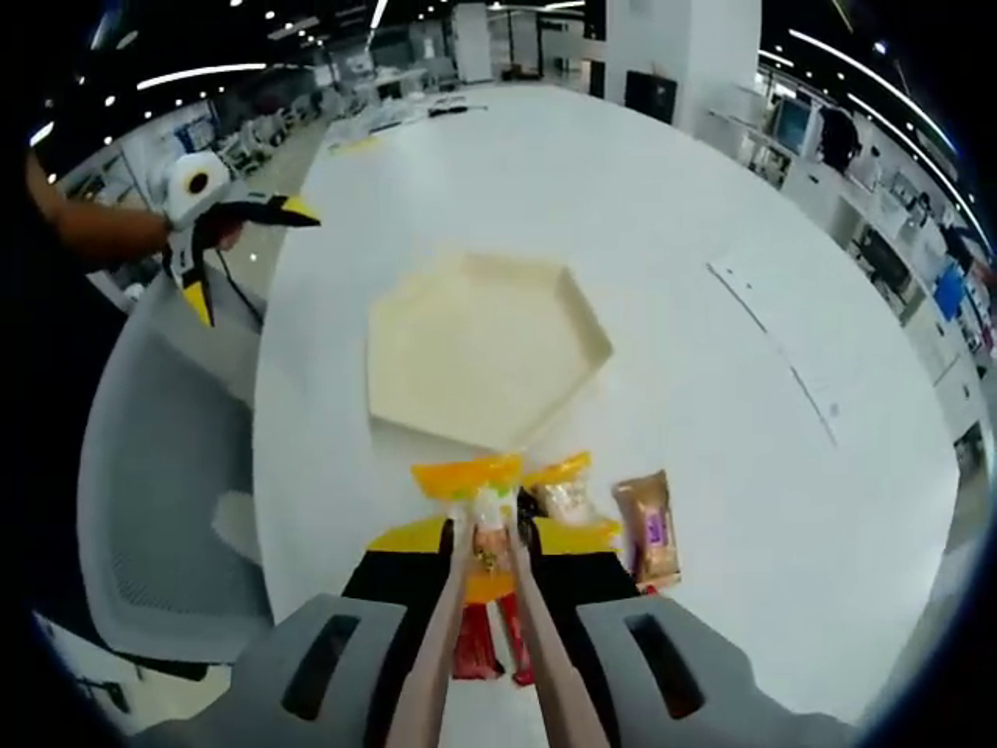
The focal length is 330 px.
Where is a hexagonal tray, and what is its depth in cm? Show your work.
Location: (482, 346)
Opposite edges: (368, 331), (599, 368)
Size in the image = √((599 - 368)² + (368 - 331)²) = 234 px
True size ≈ 20.8 cm
Depth = focal length × true size / size in the image = 330 × 20.8 / 234 = 29.3 cm
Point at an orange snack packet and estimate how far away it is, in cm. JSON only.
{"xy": [469, 476], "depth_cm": 14.5}
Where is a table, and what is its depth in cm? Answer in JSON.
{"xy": [748, 203], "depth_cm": 48.0}
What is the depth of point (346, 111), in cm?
350.4
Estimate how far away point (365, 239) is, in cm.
43.0
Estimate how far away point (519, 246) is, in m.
0.386
